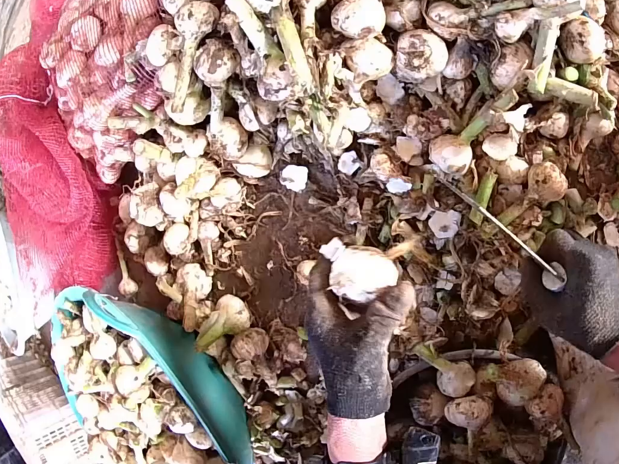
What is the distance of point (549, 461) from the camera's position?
0.333 meters

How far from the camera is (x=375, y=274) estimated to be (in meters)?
0.268

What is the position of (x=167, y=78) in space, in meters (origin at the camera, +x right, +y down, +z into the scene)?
(-0.171, -0.166, 0.369)

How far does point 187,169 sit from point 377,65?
27.5cm

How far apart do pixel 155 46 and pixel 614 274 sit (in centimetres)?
50.0

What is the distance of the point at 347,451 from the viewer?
0.253 m

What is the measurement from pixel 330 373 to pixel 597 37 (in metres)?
0.398

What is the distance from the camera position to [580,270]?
8.27 inches

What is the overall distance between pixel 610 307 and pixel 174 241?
539mm

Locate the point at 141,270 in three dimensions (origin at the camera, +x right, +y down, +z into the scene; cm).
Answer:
(-34.6, 7.3, 68.5)

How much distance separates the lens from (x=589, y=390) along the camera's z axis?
0.869ft

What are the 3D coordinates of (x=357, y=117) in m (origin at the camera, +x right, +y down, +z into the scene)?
(0.049, -0.126, 0.392)

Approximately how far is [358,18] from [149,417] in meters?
0.597

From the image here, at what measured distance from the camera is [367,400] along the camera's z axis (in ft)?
0.822

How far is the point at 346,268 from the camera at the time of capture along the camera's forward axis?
0.906 feet

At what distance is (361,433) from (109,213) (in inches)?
27.04

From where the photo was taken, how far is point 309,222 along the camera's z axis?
512mm

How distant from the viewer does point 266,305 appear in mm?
566
